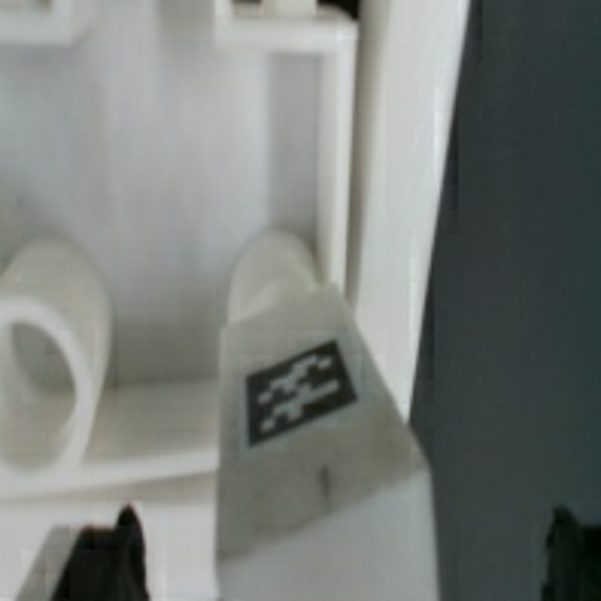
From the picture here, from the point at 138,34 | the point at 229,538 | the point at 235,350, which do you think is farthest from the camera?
the point at 138,34

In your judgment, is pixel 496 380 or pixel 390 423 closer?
pixel 390 423

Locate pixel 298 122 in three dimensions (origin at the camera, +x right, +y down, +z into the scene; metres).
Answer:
(0.000, -0.032, 0.153)

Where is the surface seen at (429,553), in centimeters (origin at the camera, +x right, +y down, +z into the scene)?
(2.1, 2.3, 7.8)

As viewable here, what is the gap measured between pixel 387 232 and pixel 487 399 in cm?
8.1

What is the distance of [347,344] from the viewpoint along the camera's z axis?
0.339 ft

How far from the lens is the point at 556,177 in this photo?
17.3 cm

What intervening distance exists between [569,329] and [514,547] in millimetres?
61

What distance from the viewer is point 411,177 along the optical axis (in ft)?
0.440

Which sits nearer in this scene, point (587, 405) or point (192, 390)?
point (192, 390)

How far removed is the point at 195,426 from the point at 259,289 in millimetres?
32

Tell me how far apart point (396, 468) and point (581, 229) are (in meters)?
0.142

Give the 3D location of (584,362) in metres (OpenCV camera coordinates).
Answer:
(0.117, 0.014, 0.194)

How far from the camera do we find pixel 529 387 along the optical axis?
193 millimetres

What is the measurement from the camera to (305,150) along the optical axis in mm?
156

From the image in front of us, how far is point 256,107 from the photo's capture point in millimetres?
150

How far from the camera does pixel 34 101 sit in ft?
0.460

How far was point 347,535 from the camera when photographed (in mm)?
75

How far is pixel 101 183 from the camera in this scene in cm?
14.8

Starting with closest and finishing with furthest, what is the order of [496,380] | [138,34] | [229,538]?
1. [229,538]
2. [138,34]
3. [496,380]

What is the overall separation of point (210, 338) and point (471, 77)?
0.332 feet

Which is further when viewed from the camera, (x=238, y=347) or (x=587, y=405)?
(x=587, y=405)

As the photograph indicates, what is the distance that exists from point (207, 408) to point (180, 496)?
19 mm
